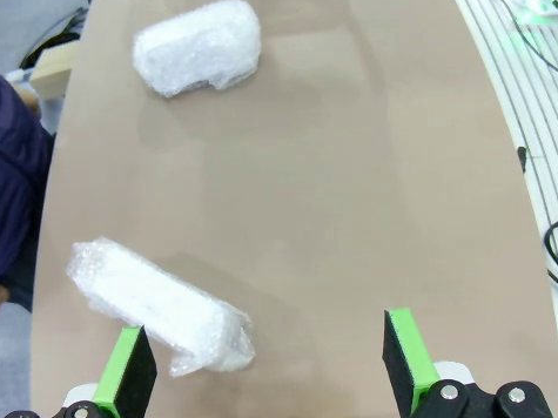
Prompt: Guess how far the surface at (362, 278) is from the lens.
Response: Roughly 0.430 meters from the viewpoint.

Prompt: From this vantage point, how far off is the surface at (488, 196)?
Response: Roughly 0.452 meters from the viewpoint.

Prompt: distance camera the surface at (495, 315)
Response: Roughly 0.403 meters from the viewpoint.

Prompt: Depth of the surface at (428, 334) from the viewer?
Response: 0.403 meters from the camera.

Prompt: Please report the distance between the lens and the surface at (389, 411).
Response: It's roughly 0.377 meters from the lens.

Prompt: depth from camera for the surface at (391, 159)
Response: Approximately 0.478 meters.

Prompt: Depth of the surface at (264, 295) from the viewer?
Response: The camera is 0.431 meters from the surface at (264, 295).

